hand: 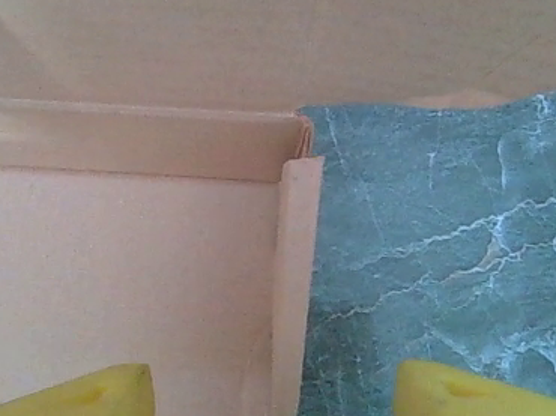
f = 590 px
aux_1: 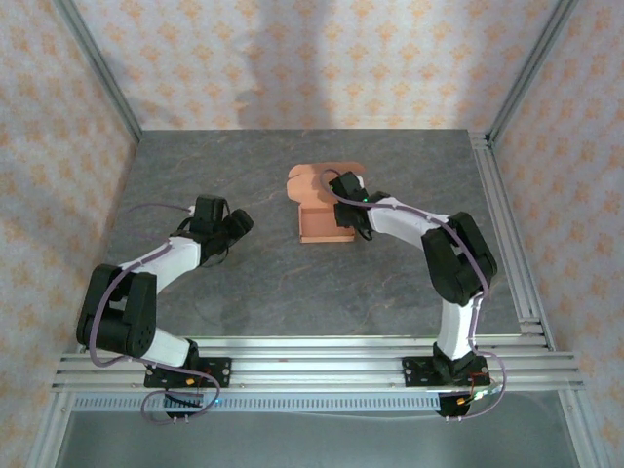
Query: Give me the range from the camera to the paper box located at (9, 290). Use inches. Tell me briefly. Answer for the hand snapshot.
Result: About 5.4 inches.
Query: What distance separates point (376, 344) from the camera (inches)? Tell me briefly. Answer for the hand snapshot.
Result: It's about 5.6 inches away.
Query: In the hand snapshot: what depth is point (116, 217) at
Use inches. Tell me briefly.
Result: About 5.5 inches.
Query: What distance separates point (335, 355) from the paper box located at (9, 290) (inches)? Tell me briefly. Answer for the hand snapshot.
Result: The distance is about 3.1 inches.
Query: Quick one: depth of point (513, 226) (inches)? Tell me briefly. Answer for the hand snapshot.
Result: I'd say 5.8 inches.
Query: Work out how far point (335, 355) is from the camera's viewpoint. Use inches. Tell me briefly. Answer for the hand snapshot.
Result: About 5.6 inches.
